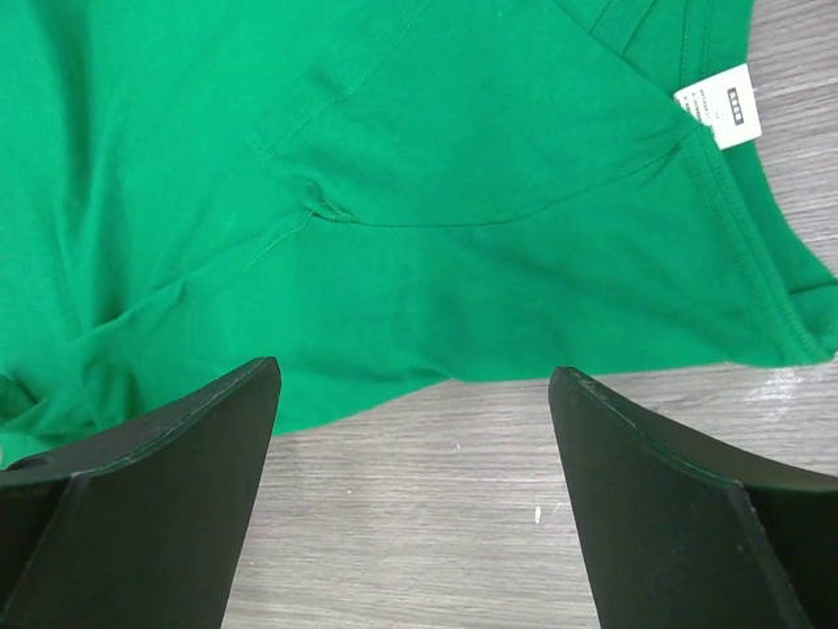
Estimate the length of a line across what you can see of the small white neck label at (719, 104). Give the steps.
True span: about 3.2 cm
Edge pixels: (709, 78), (736, 145)
Apparent span = sqrt((736 - 709)^2 + (145 - 78)^2) = 72 px
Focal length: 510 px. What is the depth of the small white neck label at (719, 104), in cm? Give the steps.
Depth = focal length * true span / apparent span = 510 * 3.2 / 72 = 22.7 cm
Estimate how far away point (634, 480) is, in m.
0.09
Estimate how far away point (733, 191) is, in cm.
21.9
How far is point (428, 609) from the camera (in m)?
0.29
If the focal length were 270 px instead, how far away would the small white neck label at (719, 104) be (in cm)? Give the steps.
Depth = focal length * true span / apparent span = 270 * 3.2 / 72 = 12.0 cm
